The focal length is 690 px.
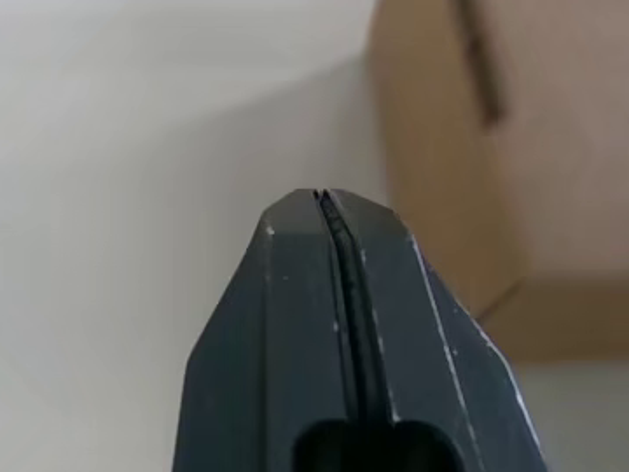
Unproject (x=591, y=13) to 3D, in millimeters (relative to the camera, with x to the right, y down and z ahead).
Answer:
(52, -42, 128)

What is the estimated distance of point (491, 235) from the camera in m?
0.116

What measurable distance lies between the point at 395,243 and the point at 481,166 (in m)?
0.051

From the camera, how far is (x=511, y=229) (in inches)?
4.38

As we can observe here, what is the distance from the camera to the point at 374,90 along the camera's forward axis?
0.612 feet

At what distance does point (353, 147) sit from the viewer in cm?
17.9

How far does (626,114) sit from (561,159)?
0.051ft

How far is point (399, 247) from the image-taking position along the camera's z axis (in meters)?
0.074

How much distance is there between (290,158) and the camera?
176 millimetres

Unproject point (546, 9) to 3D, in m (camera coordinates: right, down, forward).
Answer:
(0.043, -0.043, 0.128)

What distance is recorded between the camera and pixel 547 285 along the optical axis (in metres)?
0.108

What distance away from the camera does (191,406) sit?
62mm

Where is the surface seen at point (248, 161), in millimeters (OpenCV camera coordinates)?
(-17, -19, 174)

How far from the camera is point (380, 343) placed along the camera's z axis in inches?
2.48

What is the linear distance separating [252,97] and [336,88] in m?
0.023

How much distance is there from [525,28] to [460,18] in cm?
1.3

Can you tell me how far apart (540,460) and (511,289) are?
51 mm
